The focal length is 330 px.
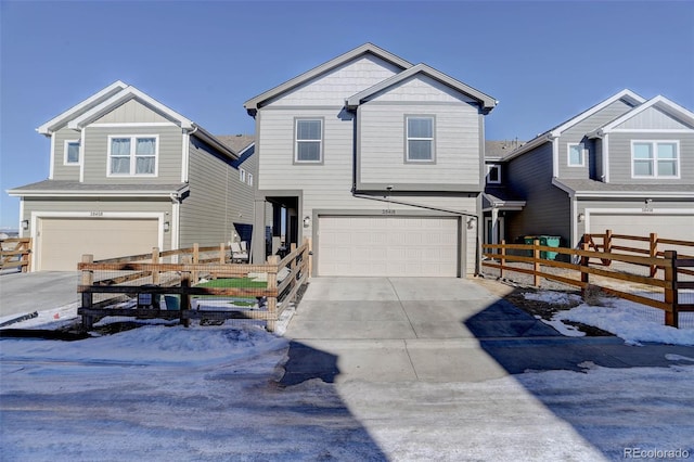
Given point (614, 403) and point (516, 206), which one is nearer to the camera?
point (614, 403)

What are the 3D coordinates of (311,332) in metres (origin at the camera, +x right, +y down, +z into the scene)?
(-0.59, 1.69, 5.45)

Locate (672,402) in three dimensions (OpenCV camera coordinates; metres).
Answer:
(3.23, 1.70, 3.24)

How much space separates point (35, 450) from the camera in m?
2.53

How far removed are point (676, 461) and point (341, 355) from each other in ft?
10.9

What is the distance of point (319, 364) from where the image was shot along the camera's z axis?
4.23 metres

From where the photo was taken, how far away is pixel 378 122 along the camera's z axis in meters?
10.7

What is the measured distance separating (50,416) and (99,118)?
13.1 metres

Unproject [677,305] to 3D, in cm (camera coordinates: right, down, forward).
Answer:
(545, 123, 539)

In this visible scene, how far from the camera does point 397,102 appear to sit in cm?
1072

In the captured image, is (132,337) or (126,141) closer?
(132,337)

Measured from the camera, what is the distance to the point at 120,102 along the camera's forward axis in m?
12.5

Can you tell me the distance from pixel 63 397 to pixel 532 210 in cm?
1779

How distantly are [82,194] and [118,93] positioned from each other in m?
4.00

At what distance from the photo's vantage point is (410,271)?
10586mm

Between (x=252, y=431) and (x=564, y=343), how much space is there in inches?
182

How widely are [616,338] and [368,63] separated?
10471 millimetres

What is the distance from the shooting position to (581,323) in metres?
5.72

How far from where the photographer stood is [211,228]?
14367mm

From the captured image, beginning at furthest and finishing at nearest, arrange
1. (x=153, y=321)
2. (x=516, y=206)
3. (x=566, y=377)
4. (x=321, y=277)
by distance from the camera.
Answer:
(x=516, y=206) → (x=321, y=277) → (x=153, y=321) → (x=566, y=377)

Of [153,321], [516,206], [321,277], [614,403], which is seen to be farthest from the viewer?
[516,206]

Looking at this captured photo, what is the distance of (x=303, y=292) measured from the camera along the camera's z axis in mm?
8305

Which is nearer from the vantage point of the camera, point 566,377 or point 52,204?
point 566,377
